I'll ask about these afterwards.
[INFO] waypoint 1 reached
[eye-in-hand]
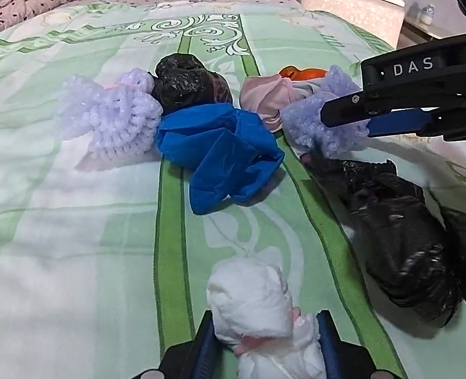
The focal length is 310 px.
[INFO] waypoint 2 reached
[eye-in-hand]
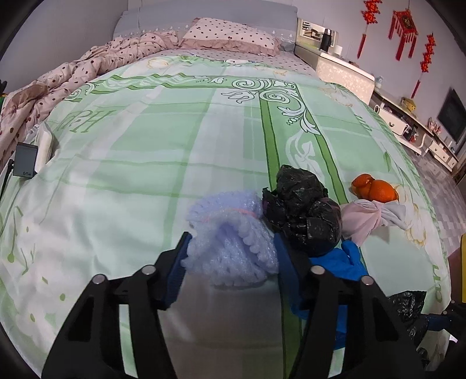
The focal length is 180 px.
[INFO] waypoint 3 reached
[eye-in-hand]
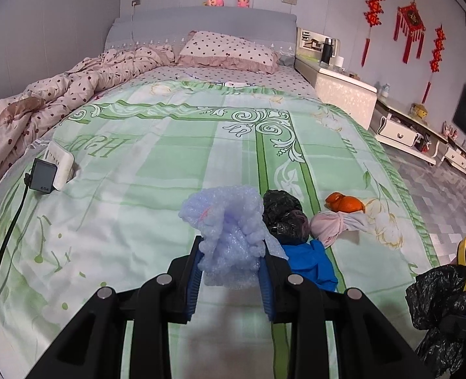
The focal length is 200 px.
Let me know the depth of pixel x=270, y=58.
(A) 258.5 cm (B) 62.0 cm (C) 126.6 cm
C
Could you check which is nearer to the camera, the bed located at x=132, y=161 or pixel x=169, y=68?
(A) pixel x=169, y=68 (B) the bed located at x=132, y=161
B
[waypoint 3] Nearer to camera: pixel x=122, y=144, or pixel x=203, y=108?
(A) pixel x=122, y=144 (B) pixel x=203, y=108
A
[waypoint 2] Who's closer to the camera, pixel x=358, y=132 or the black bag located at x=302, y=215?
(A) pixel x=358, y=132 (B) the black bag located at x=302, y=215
B
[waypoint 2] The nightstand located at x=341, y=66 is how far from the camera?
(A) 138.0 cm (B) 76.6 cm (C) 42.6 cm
B
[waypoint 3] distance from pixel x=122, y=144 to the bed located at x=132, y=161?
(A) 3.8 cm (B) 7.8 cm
B
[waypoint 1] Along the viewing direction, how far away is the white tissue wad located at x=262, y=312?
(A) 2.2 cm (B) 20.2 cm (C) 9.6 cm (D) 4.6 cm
C
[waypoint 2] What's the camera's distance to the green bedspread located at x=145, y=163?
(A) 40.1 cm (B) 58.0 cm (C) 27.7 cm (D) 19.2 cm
D
